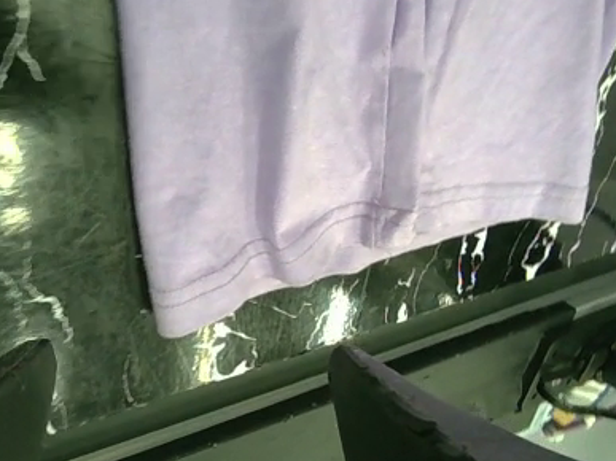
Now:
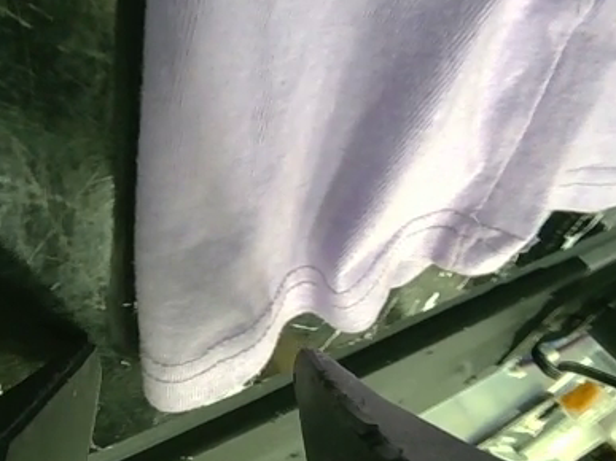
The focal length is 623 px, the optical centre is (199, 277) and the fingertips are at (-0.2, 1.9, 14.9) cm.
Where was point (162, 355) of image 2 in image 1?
[161, 284]
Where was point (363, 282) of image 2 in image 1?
[299, 243]
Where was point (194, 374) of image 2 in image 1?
[185, 300]
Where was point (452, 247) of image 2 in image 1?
[371, 229]
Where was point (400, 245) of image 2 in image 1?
[330, 228]
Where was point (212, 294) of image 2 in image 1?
[186, 235]
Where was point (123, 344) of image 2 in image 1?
[139, 291]
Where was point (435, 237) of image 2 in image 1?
[359, 225]
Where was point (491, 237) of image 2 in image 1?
[392, 215]
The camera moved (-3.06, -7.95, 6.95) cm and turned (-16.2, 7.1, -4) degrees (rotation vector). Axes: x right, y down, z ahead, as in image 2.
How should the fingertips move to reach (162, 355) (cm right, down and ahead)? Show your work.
In image 1: (161, 284)
Lens distortion: small
With the camera's turn undone = (161, 284) rotated by (16.2, -7.1, 4) degrees = (85, 96)
Shift in y = 96 - 355 = -259 px
Pixels from centre = 96 - 277 = -181 px
Depth = (focal length × move down - pixels from centre × move ahead) / shift = (623 × (-7.95) - (-181) × 6.95) / (-259) = (-4952.85 - (-1257.95)) / (-259) = -3694.9 / (-259) = 14.3 cm
Right of the camera = (x - centre x) × depth / focal length = (162 - 199) × 14.3 / 623 = -0.8 cm
Down from the camera = (y - centre y) × depth / focal length = (355 - 277) × 14.3 / 623 = 1.8 cm
From the fingertips = (right, down, depth) - fingertips = (-0.8, 1.8, 14.3) - (-0.2, 1.9, 14.9) = (-0.6, -0.1, -0.6) cm
Would the fingertips close on that exact spot? yes
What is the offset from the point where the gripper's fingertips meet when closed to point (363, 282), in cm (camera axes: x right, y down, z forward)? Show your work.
In image 1: (299, 243)
Lens distortion: small
With the camera's turn undone = (299, 243) rotated by (16.2, -7.1, 4) degrees = (232, 65)
Shift in y = 65 - 282 = -217 px
Pixels from centre = 65 - 277 = -212 px
Depth = (focal length × move down - pixels from centre × move ahead) / shift = (623 × (-7.95) - (-212) × 6.95) / (-217) = (-4952.85 - (-1473.4)) / (-217) = -3479.45 / (-217) = 16.0 cm
Right of the camera = (x - centre x) × depth / focal length = (363 - 199) × 16.0 / 623 = 4.2 cm
Down from the camera = (y - centre y) × depth / focal length = (282 - 277) × 16.0 / 623 = 0.1 cm
From the fingertips = (right, down, depth) - fingertips = (4.2, 0.1, 16.0) - (-0.2, 1.9, 14.9) = (4.4, -1.8, 1.1) cm
Would the fingertips close on that exact spot? no
